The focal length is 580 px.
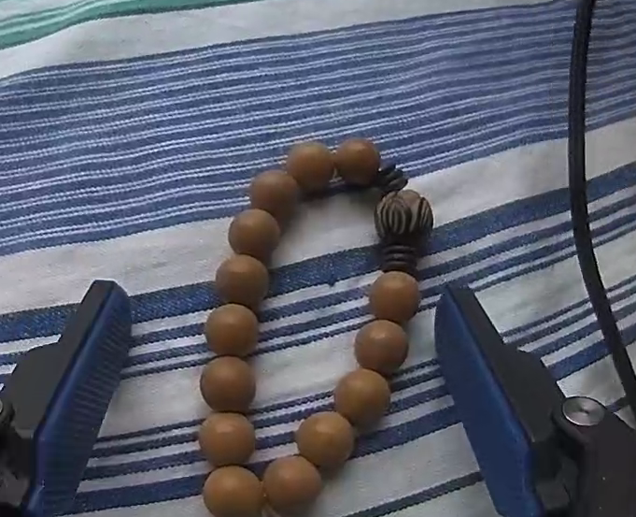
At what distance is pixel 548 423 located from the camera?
0.082m

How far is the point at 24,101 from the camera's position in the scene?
0.137m

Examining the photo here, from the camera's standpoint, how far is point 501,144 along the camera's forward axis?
151 mm

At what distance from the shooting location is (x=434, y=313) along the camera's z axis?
132 mm

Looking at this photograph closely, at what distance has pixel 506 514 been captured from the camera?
81 mm

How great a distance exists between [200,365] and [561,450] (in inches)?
2.94

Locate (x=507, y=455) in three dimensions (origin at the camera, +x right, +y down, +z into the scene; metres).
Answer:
(0.030, 0.032, 0.084)

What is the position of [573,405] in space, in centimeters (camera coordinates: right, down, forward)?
(4.0, 2.5, 8.3)

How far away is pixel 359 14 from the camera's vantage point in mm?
163

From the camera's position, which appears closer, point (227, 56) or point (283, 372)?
point (283, 372)

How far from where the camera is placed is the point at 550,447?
7.9cm

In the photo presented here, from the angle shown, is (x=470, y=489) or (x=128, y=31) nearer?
(x=470, y=489)

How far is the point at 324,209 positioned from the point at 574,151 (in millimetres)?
77

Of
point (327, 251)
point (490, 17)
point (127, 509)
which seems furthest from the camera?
point (490, 17)

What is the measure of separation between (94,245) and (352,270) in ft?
0.196

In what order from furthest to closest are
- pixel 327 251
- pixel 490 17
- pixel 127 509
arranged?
pixel 490 17
pixel 327 251
pixel 127 509

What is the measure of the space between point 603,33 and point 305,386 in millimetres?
156

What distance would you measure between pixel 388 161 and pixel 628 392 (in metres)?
0.087

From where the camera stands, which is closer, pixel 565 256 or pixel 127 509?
pixel 127 509

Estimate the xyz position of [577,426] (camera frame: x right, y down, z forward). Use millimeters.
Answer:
(39, 27, 79)

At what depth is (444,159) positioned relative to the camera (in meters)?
0.147

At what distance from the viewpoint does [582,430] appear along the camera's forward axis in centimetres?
7.8
